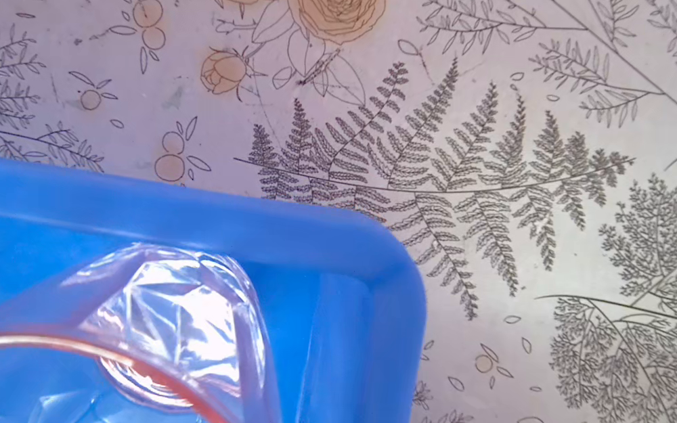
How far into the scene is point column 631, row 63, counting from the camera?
From where the picture was taken, point column 631, row 63 is about 0.205 m away.

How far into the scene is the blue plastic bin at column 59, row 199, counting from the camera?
From where the picture was taken, the blue plastic bin at column 59, row 199 is about 0.092 m away.

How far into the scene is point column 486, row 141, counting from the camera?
From where the picture was taken, point column 486, row 141 is about 0.201 m away.

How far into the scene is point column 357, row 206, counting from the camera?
From where the picture was taken, point column 357, row 206 is about 0.198 m away.

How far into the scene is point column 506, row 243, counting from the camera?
From where the picture was taken, point column 506, row 243 is about 0.205 m away.

